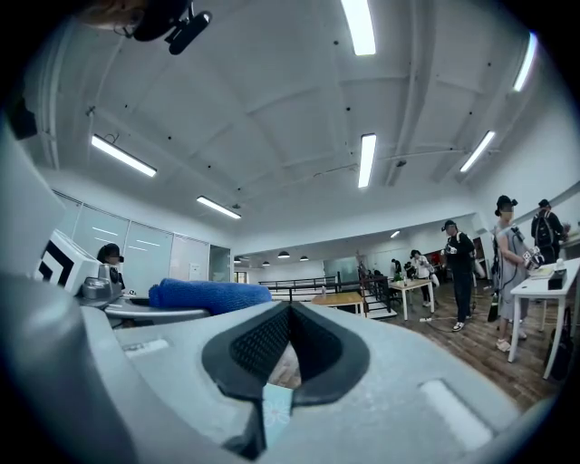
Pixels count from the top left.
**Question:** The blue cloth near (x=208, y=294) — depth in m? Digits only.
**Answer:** 0.13

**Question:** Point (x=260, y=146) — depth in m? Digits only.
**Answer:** 2.39

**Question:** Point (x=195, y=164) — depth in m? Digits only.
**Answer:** 2.45

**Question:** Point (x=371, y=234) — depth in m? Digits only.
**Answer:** 3.30

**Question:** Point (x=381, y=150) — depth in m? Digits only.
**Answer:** 2.35

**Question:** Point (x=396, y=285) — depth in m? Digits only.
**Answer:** 2.76

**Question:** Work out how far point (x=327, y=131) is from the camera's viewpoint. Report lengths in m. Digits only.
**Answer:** 2.13

